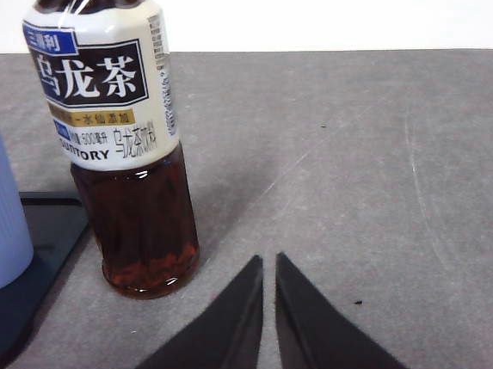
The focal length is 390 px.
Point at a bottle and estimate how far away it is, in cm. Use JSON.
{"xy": [95, 31], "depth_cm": 15.9}
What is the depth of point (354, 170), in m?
0.371
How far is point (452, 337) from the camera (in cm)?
22.6
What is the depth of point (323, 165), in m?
0.379
